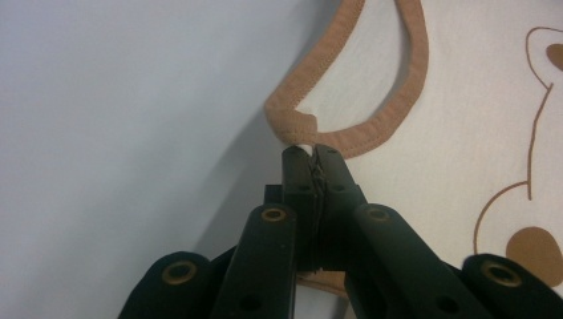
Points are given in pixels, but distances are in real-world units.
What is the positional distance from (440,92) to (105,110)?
0.621ft

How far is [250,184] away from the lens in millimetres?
144

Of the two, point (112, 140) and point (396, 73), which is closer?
point (112, 140)

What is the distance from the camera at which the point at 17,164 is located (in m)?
0.144

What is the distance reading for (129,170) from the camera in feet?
0.474

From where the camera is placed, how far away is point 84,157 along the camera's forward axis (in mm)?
146

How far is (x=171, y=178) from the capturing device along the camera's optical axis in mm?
144

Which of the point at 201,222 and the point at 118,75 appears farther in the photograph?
the point at 118,75

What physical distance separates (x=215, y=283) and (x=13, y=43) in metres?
0.205

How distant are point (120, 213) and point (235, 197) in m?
0.055

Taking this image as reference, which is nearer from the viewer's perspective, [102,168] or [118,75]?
[102,168]

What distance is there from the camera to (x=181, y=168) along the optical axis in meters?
0.146

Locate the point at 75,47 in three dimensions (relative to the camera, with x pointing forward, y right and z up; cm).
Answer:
(17.1, -12.4, 6.8)

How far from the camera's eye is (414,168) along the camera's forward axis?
144mm

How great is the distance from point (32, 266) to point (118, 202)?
4.3 centimetres

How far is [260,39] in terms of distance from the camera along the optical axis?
7.07 inches

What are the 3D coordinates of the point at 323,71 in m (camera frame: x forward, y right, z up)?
(0.157, 0.023, 0.048)
